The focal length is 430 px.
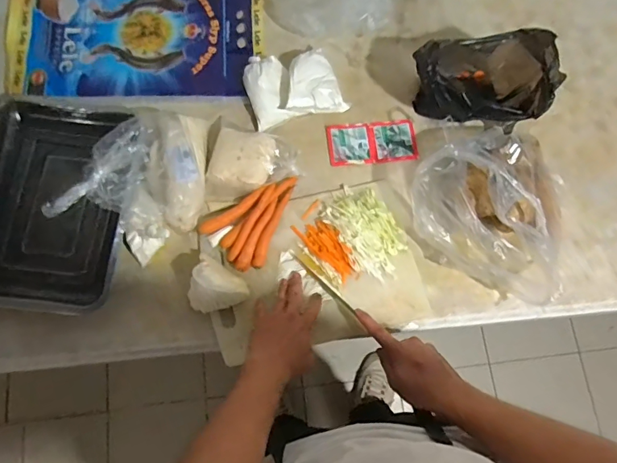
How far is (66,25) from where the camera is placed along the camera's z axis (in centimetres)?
76.4

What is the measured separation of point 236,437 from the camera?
15.82 inches

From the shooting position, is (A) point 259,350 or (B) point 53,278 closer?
(A) point 259,350

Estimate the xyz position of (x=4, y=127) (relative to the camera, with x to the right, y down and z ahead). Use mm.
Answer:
(-495, -169, 694)

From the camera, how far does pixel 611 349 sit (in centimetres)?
137.3

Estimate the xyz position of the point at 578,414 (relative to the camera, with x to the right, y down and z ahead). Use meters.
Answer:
(0.825, 0.559, 1.337)

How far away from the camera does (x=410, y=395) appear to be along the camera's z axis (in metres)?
0.56

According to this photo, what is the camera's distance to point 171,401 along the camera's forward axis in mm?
1349

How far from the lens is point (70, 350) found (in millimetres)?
684

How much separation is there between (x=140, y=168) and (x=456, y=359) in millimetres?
1089

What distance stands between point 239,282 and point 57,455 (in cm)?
108.0

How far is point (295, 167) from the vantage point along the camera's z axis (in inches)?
27.70

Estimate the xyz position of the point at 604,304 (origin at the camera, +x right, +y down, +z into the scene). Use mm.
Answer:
(475, 118, 704)

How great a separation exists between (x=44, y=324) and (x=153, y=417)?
2.564 feet

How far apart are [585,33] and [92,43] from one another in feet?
3.00

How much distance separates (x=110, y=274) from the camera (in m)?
0.66

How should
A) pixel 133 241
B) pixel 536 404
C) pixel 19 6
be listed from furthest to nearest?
1. pixel 536 404
2. pixel 19 6
3. pixel 133 241

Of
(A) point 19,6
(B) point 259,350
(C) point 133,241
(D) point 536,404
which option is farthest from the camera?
(D) point 536,404

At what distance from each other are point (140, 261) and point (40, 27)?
1.517 feet

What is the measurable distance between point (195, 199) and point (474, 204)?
0.43m

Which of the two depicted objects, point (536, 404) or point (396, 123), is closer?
point (396, 123)

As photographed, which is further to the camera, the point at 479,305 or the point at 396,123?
the point at 396,123

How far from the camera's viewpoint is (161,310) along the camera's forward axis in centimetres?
68.5
